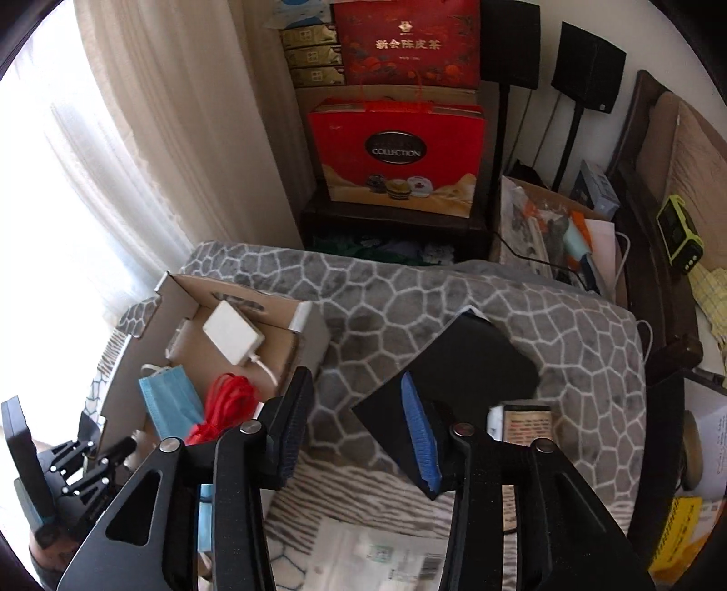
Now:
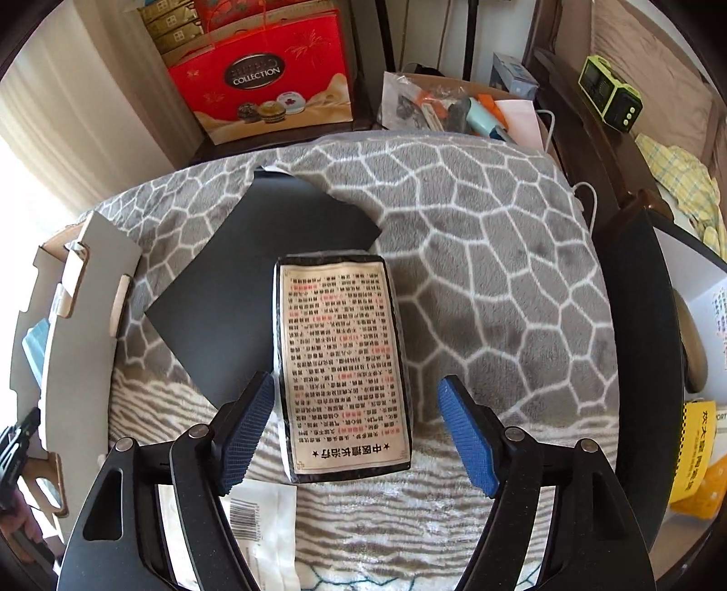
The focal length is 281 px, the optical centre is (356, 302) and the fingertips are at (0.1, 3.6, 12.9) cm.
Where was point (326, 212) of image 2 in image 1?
[513, 363]
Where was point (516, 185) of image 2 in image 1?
[613, 349]
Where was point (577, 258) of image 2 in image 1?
[635, 405]
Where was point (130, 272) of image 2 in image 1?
[320, 358]
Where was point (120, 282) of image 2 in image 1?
[313, 367]
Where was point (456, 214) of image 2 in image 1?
[580, 373]
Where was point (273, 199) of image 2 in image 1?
[476, 340]
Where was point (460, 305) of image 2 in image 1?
[573, 434]
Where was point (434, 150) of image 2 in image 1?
[572, 314]
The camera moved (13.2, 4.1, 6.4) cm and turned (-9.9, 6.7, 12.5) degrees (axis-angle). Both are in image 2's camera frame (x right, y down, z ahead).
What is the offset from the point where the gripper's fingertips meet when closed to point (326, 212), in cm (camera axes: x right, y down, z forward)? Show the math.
In image 1: (513, 363)
Lens distortion: too large to triangulate
Estimated depth ≈ 16.5 cm
Right of the camera ≈ -1.9 cm
Down from the camera ≈ -5.5 cm
From the fingertips = (right, down, depth) - fingertips = (-1.9, -5.5, 16.5) - (0.1, 3.6, 12.9) = (-2.0, -9.1, 3.6) cm
Between the fingers? no
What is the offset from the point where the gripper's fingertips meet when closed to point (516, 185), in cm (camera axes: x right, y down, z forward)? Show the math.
In image 1: (613, 349)
Lens distortion: too large to triangulate
Estimated depth ≈ 16.8 cm
Right of the camera ≈ 11.7 cm
Down from the camera ≈ -8.5 cm
From the fingertips = (right, down, depth) - fingertips = (11.7, -8.5, 16.8) - (0.1, 3.6, 12.9) = (11.6, -12.1, 3.9) cm
Between the fingers? no
